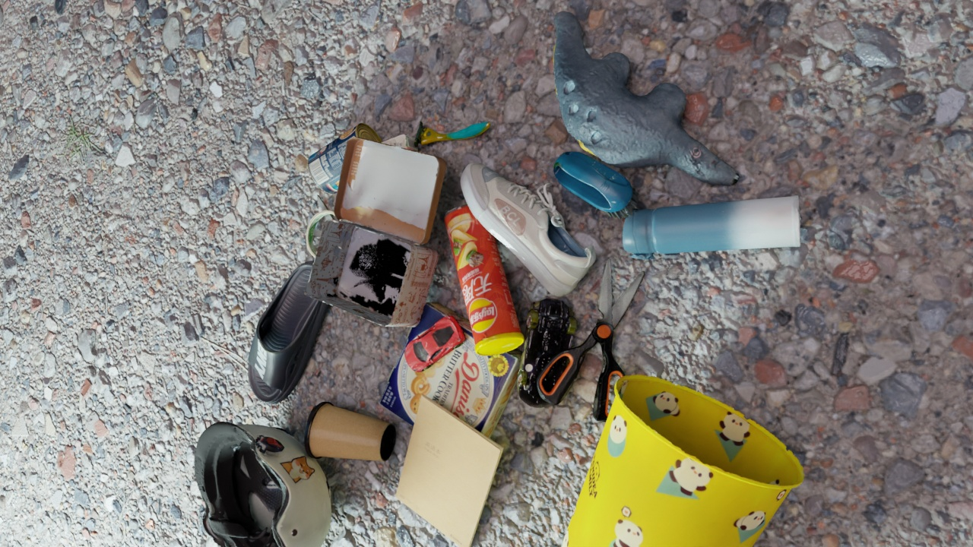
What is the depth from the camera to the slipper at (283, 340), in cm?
118.9
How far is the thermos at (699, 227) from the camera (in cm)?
90.3
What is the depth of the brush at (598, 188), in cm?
94.6
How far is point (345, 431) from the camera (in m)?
1.079
